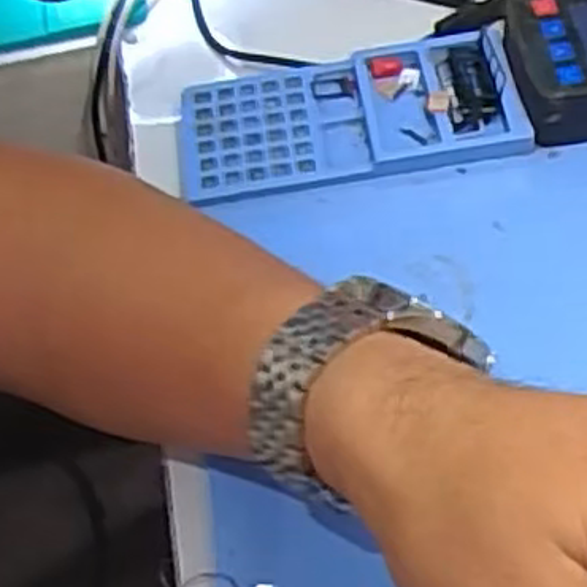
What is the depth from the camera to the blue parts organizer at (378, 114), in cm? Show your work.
Edge pixels: (177, 152), (516, 87)
Physical size across the view ≈ 15.4 cm
Size in pixels = √((516 - 177)² + (152 - 87)²) = 345 px
Focal length ≈ 1040 px
Distance = focal length × physical size / size in pixels = 1040 × 15.4 / 345 = 46.4 cm
